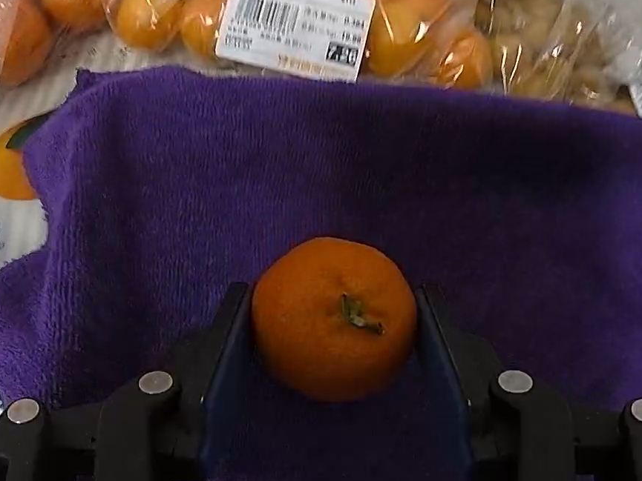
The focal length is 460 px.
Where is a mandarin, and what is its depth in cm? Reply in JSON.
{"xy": [333, 318], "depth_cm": 9.6}
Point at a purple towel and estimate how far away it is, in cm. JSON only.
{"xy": [416, 184], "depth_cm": 15.0}
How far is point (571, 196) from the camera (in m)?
0.17
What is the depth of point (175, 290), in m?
0.12
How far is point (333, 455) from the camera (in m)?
0.11
